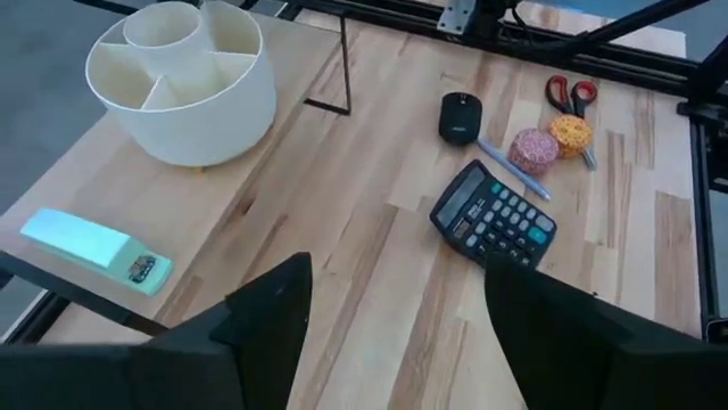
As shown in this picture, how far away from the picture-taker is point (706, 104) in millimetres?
649

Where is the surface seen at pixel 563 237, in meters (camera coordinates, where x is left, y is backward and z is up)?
(-0.271, -0.503, -0.040)

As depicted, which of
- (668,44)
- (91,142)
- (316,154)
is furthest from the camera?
(668,44)

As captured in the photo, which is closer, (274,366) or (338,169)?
(274,366)

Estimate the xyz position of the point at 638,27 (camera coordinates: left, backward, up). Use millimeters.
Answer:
(-440, -587, 291)

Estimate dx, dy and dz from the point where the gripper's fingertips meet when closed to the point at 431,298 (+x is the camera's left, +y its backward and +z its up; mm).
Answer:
(-70, -345, -93)

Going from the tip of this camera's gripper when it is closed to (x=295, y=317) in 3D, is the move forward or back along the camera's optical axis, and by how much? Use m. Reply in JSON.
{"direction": "back", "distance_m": 0.021}

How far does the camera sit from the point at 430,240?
49.7cm

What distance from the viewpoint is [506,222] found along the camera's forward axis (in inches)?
18.50

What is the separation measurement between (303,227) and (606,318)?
1.502ft

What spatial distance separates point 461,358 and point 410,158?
0.294 metres

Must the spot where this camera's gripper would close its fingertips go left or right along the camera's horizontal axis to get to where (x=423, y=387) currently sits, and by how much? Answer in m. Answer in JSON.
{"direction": "right", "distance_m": 0.052}

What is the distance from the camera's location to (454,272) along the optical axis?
473 millimetres

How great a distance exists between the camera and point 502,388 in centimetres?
40.0

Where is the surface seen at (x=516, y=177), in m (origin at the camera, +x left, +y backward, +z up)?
(-0.224, -0.546, 0.047)

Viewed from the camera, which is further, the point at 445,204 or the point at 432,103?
the point at 432,103

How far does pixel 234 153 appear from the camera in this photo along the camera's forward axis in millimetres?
351

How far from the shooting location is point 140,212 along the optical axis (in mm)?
334

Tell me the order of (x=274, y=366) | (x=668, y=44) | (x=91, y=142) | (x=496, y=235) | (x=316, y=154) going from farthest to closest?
1. (x=668, y=44)
2. (x=316, y=154)
3. (x=496, y=235)
4. (x=91, y=142)
5. (x=274, y=366)

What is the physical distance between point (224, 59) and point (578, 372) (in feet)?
1.091

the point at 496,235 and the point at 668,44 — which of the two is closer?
the point at 496,235

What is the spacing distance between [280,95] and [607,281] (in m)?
0.466

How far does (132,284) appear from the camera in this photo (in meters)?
0.284

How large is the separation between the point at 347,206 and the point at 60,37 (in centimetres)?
251.0

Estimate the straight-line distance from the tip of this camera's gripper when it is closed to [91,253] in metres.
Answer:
0.268

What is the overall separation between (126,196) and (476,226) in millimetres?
385

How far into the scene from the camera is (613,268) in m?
0.481
